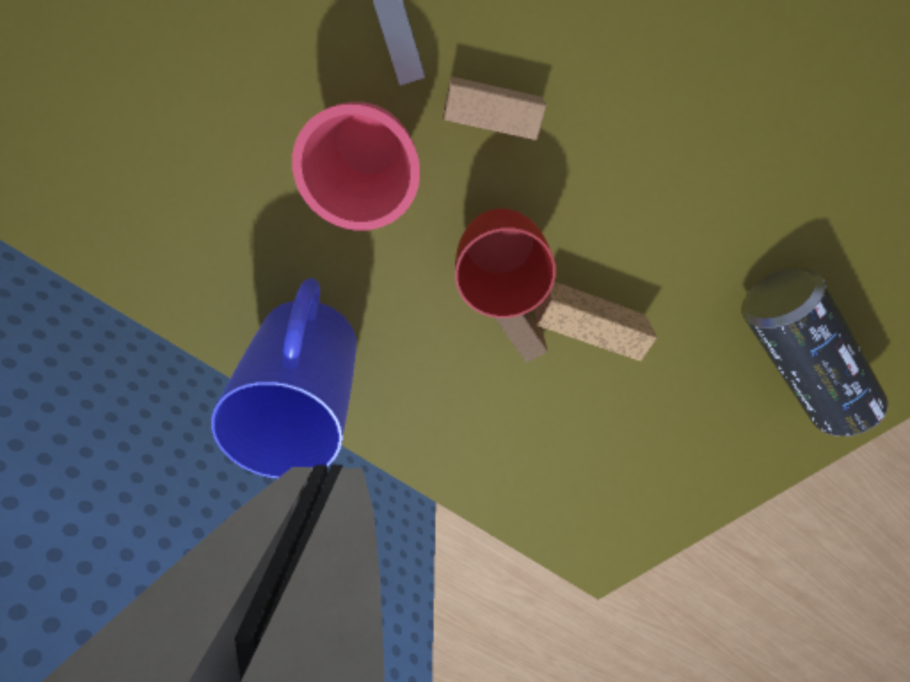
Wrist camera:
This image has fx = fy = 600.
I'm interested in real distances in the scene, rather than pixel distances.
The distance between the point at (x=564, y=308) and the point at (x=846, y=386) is 205 millimetres.
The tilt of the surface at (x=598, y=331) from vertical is 90°.
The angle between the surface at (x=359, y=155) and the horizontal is 0°.
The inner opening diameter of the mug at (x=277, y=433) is 76 millimetres.
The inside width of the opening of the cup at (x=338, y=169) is 59 millimetres.
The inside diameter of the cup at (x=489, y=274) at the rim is 58 millimetres.
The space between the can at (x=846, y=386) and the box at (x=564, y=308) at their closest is 61 millimetres.
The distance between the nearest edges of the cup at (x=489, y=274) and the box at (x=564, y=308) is 17 millimetres.
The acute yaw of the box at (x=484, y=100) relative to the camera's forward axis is 77°.
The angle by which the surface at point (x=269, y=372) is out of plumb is 1°.
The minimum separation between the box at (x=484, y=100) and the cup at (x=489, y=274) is 45 millimetres.
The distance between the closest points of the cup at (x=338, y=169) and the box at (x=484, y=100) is 22 millimetres.
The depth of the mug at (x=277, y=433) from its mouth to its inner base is 94 millimetres.
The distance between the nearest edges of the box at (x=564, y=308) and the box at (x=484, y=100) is 103 millimetres.
